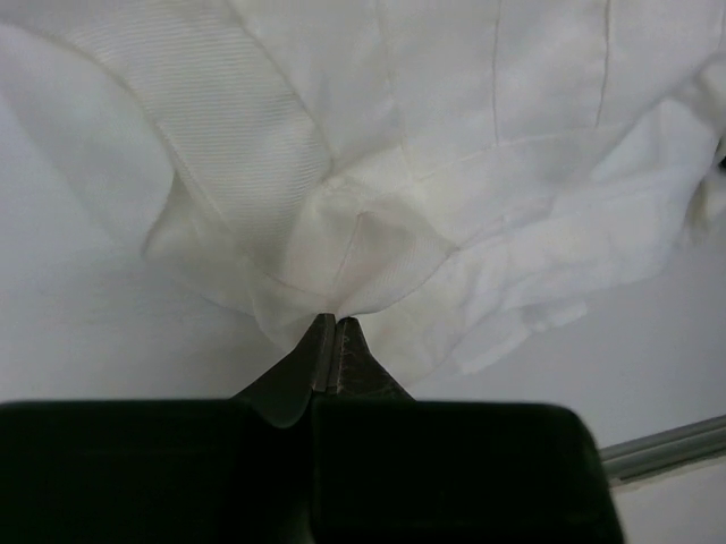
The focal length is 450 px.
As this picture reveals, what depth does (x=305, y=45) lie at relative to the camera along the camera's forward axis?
0.162 meters

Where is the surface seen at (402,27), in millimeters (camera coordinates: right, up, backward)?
(18, 93, -165)

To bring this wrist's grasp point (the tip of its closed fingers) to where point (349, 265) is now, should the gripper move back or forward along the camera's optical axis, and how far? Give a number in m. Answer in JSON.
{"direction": "forward", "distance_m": 0.036}

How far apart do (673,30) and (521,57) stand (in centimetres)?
7.2

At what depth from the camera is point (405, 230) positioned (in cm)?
19.0

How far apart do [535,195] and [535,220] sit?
13 mm

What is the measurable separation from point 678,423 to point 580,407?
3.44 inches

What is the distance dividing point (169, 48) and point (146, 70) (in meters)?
0.011

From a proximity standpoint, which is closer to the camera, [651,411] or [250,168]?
[250,168]

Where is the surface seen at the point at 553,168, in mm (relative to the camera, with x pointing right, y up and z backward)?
(89, 49, -199)

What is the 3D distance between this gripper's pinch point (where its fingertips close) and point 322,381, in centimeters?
5.9

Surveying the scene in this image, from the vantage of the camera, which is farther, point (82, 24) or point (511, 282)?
point (511, 282)

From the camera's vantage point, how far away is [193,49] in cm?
15.6

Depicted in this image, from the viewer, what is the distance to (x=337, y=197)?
0.184m

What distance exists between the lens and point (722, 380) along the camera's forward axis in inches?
11.46

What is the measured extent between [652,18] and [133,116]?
0.696 feet

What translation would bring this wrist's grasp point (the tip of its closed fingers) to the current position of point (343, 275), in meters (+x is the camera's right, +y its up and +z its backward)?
(0.001, 0.017, -0.036)

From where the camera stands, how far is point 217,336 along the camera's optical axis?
0.196m

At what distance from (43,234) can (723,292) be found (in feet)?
1.169

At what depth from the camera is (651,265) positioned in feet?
0.791

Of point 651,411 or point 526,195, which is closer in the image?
point 526,195

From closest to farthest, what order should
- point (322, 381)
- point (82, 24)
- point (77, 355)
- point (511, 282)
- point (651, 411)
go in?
point (322, 381) < point (82, 24) < point (77, 355) < point (511, 282) < point (651, 411)

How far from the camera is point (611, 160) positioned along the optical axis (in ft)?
0.683

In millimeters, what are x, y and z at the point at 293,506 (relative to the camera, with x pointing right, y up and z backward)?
(-8, -32, -61)

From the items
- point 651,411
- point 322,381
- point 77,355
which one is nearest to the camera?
point 322,381

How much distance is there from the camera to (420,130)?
18.3 cm

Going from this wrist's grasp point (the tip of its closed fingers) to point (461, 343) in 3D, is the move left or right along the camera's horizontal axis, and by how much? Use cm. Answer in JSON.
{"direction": "right", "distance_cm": 6.0}
